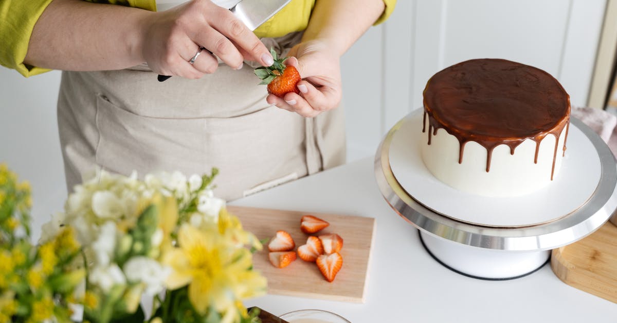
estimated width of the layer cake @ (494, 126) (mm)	170
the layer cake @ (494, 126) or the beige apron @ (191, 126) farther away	beige apron
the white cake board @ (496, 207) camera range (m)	1.019
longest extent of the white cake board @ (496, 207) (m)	0.237
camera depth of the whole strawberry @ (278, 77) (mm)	1085
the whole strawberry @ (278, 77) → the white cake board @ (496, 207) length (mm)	306
